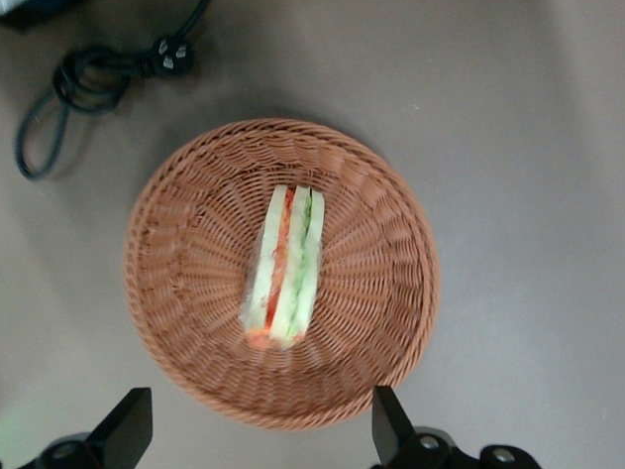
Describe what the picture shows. A wrapped sandwich lies in a round wicker basket on a plain grey surface, with a black cable and plug nearby and two black gripper fingers at the bottom edge.
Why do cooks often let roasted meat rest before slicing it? Resting helps the meat keep more of its juices when it is cut.
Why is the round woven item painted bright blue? It isn't blue; the round woven item is a light reddish-brown.
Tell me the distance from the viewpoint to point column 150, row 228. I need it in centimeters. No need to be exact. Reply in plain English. About 36cm from the camera.
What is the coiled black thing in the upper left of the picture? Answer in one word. Cable
